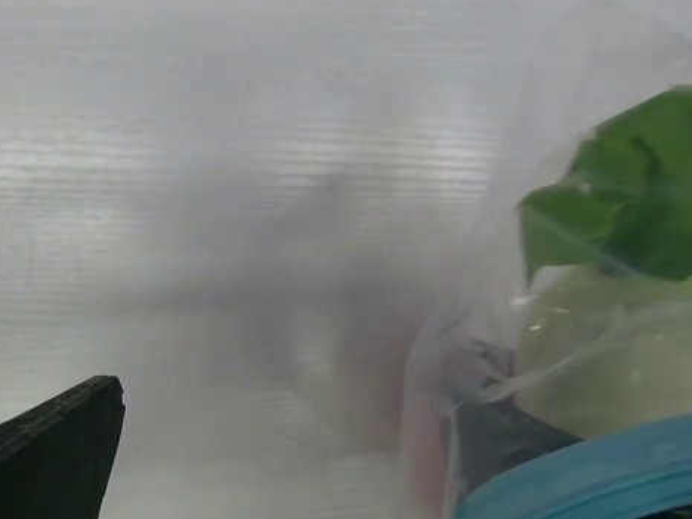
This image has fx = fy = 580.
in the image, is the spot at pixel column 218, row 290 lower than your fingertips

No.

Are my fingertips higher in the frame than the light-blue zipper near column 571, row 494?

Yes.

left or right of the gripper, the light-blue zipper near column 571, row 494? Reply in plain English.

To grasp the light-blue zipper near column 571, row 494, the jaws have to slide right.

